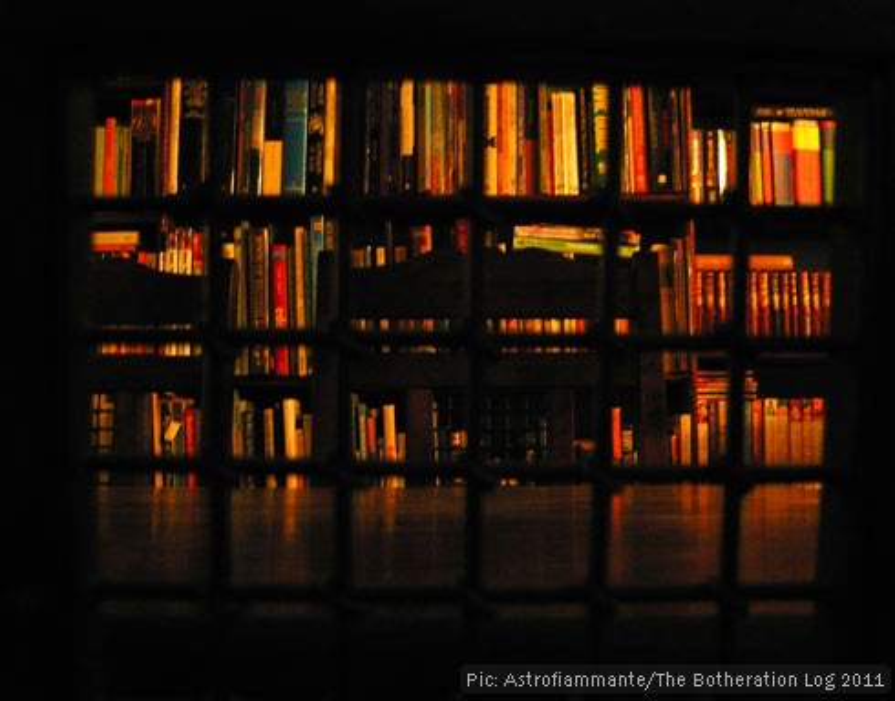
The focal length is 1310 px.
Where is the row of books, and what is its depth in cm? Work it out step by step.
Pixel: (444, 148)
Edge pixels: (94, 132), (833, 148)
Apparent size = √((833 − 94)² + (148 − 132)²) = 739 px
True size ≈ 137.5 cm
Depth = focal length × true size / apparent size = 1310 × 137.5 / 739 = 243.7 cm
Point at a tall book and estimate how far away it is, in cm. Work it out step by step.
Pixel: (260, 294)
Edge pixels: (260, 227), (260, 373)
Apparent size = 373 − 227 = 146 px
True size ≈ 27.1 cm
Depth = focal length × true size / apparent size = 1310 × 27.1 / 146 = 243.2 cm
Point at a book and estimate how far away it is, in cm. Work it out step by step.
Pixel: (280, 303)
Edge pixels: (278, 241), (282, 373)
Apparent size = √((282 − 278)² + (373 − 241)²) = 132 px
True size ≈ 24.4 cm
Depth = focal length × true size / apparent size = 1310 × 24.4 / 132 = 242.2 cm
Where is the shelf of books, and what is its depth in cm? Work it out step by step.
Pixel: (450, 229)
Edge pixels: (94, 256), (833, 278)
Apparent size = √((833 − 94)² + (278 − 256)²) = 739 px
True size ≈ 137.1 cm
Depth = focal length × true size / apparent size = 1310 × 137.1 / 739 = 243.0 cm
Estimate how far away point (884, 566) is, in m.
1.103
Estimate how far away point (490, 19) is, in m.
1.091
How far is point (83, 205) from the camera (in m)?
1.095
